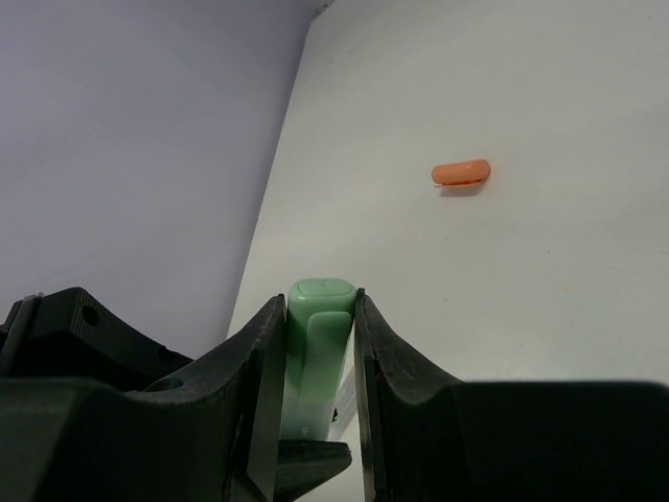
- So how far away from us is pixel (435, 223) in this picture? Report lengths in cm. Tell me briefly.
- Maybe 33.1 cm.
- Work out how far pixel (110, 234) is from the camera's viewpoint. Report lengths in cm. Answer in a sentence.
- The camera is 59.8 cm from pixel (110, 234).
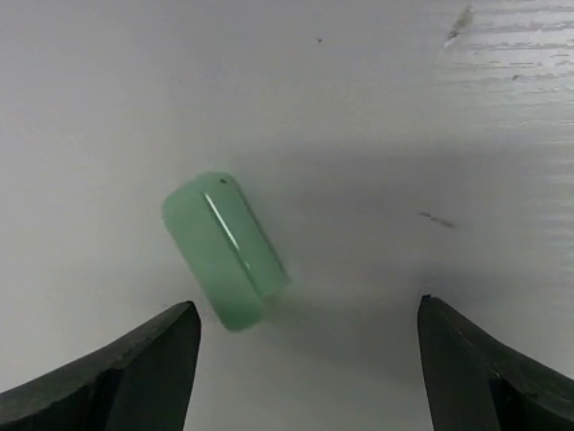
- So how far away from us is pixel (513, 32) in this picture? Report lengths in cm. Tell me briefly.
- Maybe 13.0 cm.
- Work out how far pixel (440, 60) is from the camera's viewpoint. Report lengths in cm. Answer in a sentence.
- The camera is 13.7 cm from pixel (440, 60).
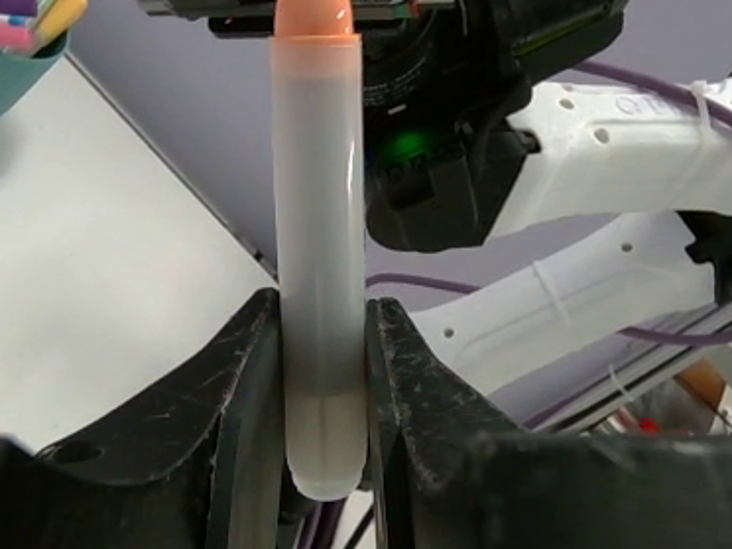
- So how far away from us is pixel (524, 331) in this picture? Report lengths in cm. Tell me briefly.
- Maybe 46.9 cm.
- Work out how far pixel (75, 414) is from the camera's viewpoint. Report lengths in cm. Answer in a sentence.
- The camera is 46.2 cm from pixel (75, 414).
